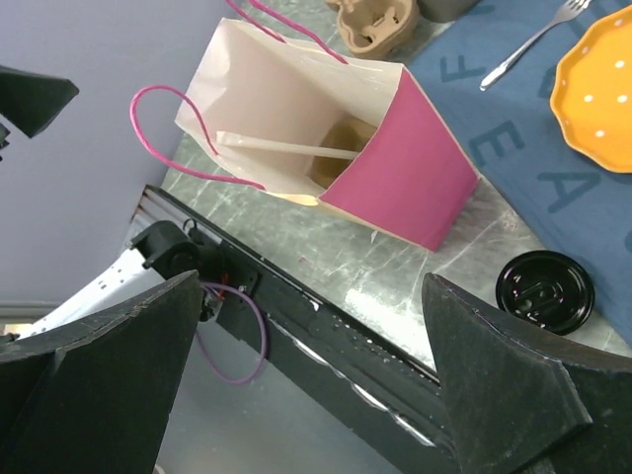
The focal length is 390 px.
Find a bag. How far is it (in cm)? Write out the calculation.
Pixel: (264, 84)
Endpoints: (197, 69), (473, 189)
Span in the image = √((473 - 197)² + (189 - 69)²) = 301 px
Actual span ≈ 33.5 cm
Depth = focal length · actual span / span in the image = 390 · 33.5 / 301 = 43.4 cm
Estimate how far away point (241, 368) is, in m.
0.624
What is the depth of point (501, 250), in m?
0.456
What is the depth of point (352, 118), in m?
0.544
